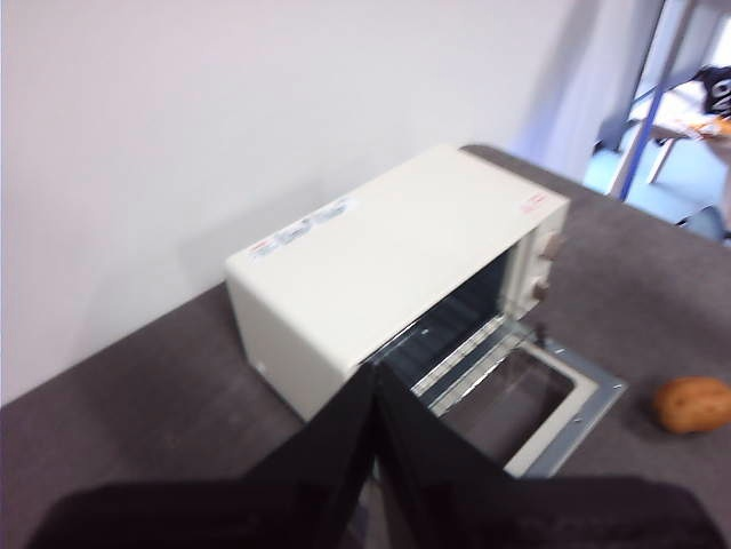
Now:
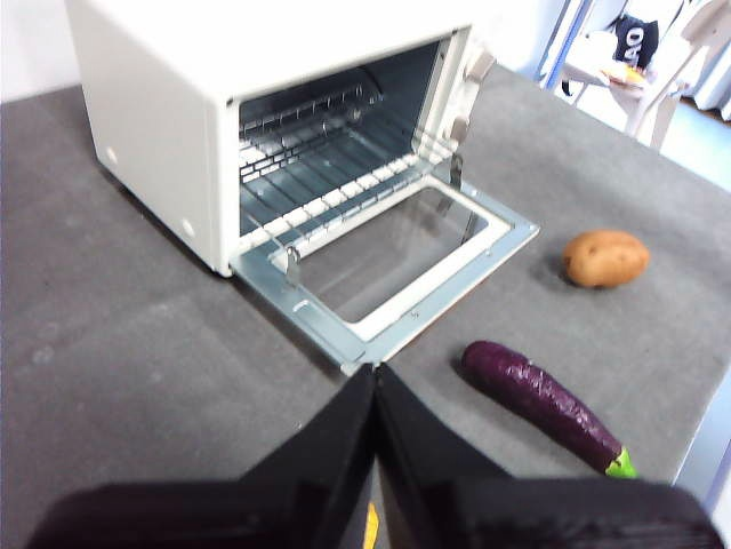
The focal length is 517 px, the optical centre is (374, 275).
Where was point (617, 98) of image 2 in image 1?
[711, 152]
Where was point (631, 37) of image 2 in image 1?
[719, 88]
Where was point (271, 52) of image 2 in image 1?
[375, 310]
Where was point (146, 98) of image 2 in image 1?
[288, 349]
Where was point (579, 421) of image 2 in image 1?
out of view
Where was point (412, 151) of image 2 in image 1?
[499, 313]
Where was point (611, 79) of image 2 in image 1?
[702, 134]
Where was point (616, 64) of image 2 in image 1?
[706, 118]
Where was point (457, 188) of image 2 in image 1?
[543, 347]
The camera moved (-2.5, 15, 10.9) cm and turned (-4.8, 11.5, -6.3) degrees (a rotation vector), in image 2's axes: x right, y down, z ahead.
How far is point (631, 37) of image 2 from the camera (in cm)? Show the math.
In image 1: (719, 88)
Lens distortion: small
Without the rotation = (719, 88) rotated by (4.8, -11.5, 6.3) degrees = (611, 92)
Parallax in y = 92 - 37 = 55 px
Pixels from centre = 92 - 275 = -183 px
Depth = (focal length · move down - pixels from centre · move ahead) / parallax = (517 · 15 - (-183) · 10.9) / 55 = (7755 - (-1994.7)) / 55 = 9749.7 / 55 = 177.3 cm
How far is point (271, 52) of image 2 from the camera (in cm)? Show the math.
In image 1: (375, 310)
Lens distortion: small
Without the rotation = (375, 310) rotated by (4.8, -11.5, 6.3) degrees = (269, 261)
Parallax in y = 261 - 52 = 209 px
Pixels from centre = 261 - 275 = -14 px
Depth = (focal length · move down - pixels from centre · move ahead) / parallax = (517 · 15 - (-14) · 10.9) / 209 = (7755 - (-152.6)) / 209 = 7907.6 / 209 = 37.8 cm
